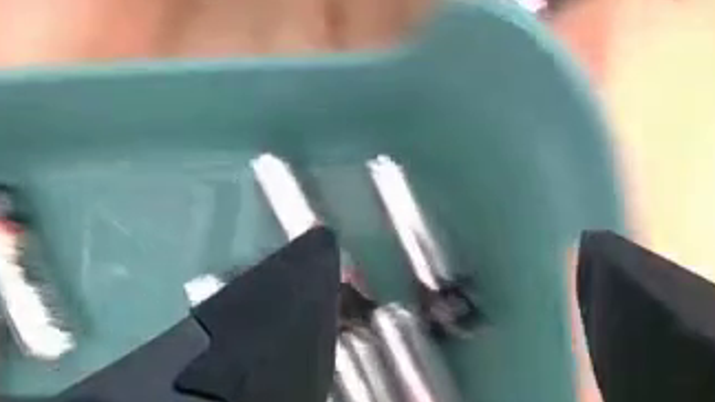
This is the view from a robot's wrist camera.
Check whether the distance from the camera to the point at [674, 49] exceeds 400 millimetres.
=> No.
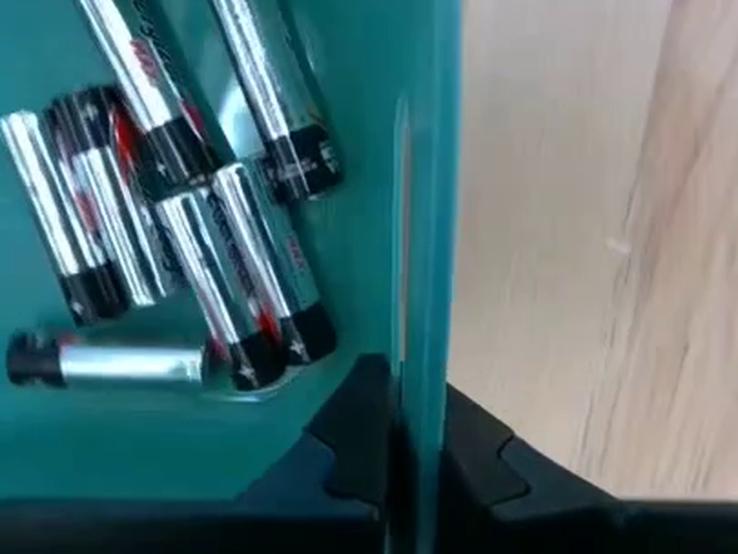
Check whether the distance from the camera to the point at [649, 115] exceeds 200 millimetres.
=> No.
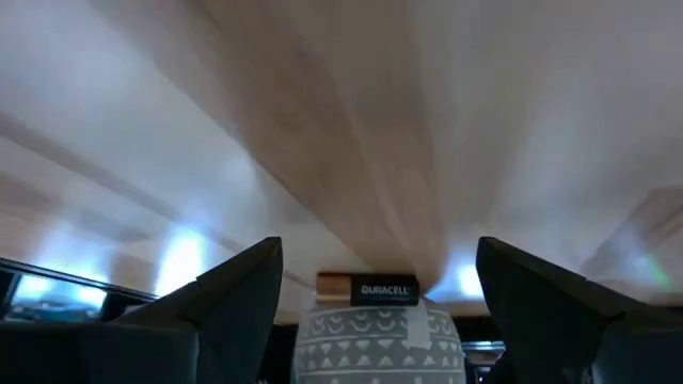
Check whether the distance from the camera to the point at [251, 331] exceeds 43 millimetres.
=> Yes.
